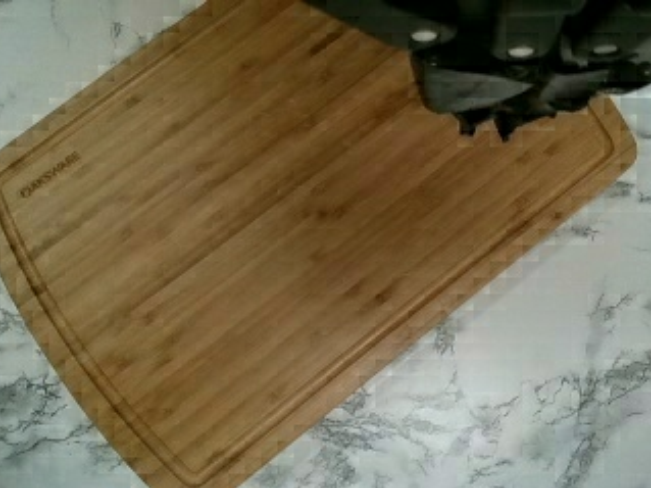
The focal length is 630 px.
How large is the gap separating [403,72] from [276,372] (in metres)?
0.231

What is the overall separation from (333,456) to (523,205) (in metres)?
0.211

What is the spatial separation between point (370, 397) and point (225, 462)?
4.01 inches

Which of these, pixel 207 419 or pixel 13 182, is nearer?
pixel 207 419

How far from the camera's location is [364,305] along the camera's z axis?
42.4cm

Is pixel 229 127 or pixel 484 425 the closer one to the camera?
pixel 484 425

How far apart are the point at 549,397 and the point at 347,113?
24.0 centimetres

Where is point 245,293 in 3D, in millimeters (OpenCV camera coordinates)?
(-54, 33, 435)

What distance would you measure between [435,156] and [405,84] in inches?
2.32

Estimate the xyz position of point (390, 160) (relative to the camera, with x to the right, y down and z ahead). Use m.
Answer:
(0.046, -0.059, 0.442)

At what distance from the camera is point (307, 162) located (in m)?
0.450

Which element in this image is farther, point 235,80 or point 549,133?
point 235,80

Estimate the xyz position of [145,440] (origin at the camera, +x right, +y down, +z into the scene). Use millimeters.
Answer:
(-116, 128, 424)

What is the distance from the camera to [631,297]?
0.415 m

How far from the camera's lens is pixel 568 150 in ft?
1.404

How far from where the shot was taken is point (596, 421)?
400mm

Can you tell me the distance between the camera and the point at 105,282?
449 millimetres

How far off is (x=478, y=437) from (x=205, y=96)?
1.004 feet

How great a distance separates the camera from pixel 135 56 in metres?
0.486

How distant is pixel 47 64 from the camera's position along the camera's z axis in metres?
0.506

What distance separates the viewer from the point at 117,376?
43.4cm
